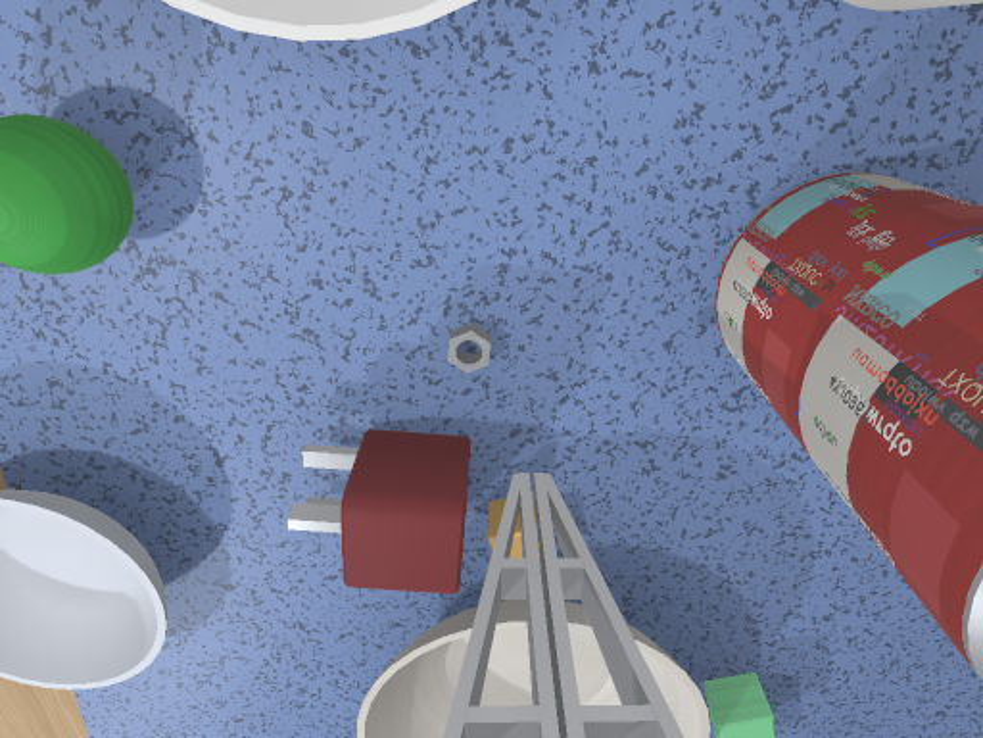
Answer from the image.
Aligning the TCP with the ball requires a shift to the left.
As shown by the wrist cam, the gripper reaches the bowl at (507, 675) in aim by moving down.
The gripper is lined up with the block at (740, 708) once it moves 3.8 inches right and 6.3 inches down.
Among the can and the bowl at (73, 594), the end effector's fingertips are closer to the can.
The forward offset of the bowl at (507, 675) from the gripper's fingertips along the approach axis is 2.6 inches.
To bring the tool in line with the plug, nudge it left.
Before approaching point (949, 223), the arm must first move 3.3 inches right and 2.1 inches up.
